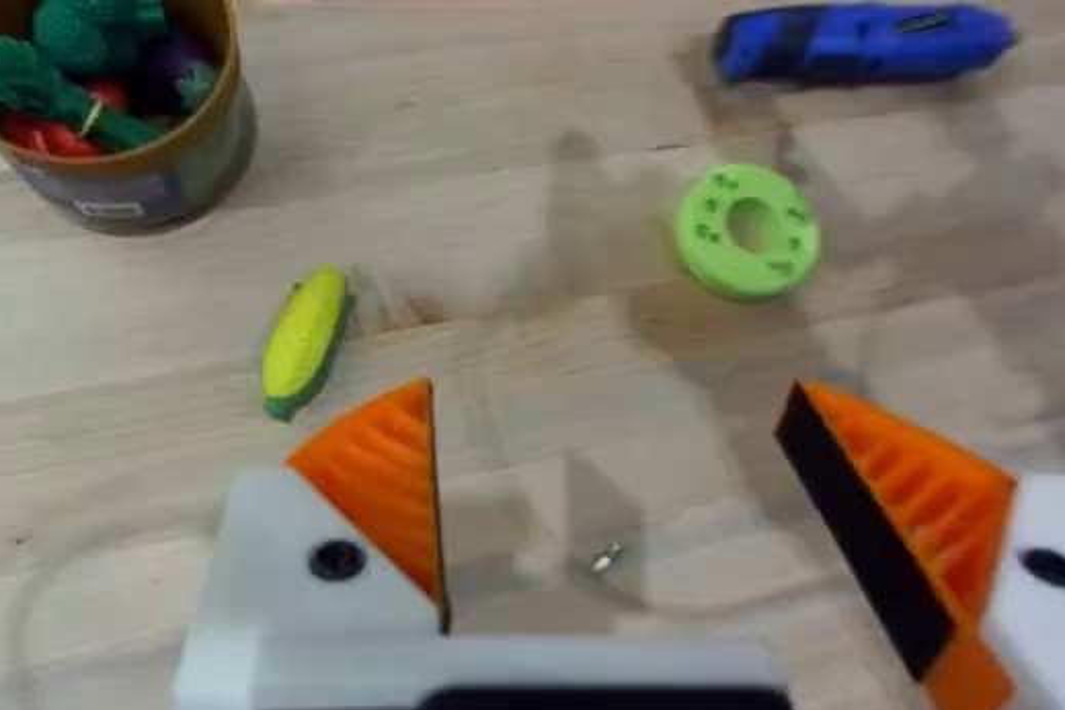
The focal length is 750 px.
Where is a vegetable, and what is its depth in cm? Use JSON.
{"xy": [302, 339], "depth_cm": 40.3}
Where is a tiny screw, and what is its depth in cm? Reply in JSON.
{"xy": [606, 557], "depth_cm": 42.6}
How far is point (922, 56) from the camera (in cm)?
49.6
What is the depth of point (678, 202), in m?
0.485
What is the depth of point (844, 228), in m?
0.496
